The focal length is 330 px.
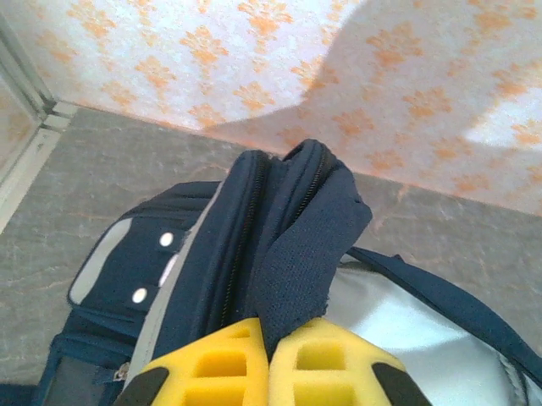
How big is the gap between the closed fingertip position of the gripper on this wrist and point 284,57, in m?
0.371

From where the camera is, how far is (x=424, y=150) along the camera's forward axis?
0.481 metres

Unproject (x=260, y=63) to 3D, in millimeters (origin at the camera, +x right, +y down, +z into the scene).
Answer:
(-8, -175, 414)

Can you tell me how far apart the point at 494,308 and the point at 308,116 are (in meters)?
0.383

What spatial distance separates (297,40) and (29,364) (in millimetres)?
480

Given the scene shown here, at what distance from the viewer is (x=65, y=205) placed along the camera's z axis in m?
0.466

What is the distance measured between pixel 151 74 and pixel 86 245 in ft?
0.828

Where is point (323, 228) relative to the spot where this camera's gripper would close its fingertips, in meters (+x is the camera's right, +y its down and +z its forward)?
(0.015, -0.028, 0.001)

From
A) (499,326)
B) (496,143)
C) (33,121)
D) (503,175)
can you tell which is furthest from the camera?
(33,121)

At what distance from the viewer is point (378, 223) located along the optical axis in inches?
20.08

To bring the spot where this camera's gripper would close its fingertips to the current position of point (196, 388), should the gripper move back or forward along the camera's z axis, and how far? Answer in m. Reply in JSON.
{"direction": "back", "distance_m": 0.035}

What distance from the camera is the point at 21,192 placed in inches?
18.54

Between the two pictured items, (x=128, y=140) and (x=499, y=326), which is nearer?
(x=499, y=326)

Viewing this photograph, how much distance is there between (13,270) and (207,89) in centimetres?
34.7

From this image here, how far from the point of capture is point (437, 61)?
1.183 ft

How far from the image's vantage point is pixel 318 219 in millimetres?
97

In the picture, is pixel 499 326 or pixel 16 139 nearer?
pixel 499 326

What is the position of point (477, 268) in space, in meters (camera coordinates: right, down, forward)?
(0.316, 0.097, 0.496)

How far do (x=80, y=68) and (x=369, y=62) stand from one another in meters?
0.408

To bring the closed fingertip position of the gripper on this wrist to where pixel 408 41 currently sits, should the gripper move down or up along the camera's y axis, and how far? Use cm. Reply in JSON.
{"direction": "up", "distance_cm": 20.6}

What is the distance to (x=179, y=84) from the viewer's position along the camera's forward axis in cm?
47.2

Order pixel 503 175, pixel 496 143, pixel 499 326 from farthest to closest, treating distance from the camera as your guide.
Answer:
pixel 503 175
pixel 496 143
pixel 499 326

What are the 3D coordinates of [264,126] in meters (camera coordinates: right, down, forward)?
(-0.003, -0.118, 0.510)

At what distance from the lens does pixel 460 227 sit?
0.524m

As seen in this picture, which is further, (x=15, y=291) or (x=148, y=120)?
(x=148, y=120)

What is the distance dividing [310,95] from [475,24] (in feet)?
0.625

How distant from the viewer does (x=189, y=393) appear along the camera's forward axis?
5.8 cm
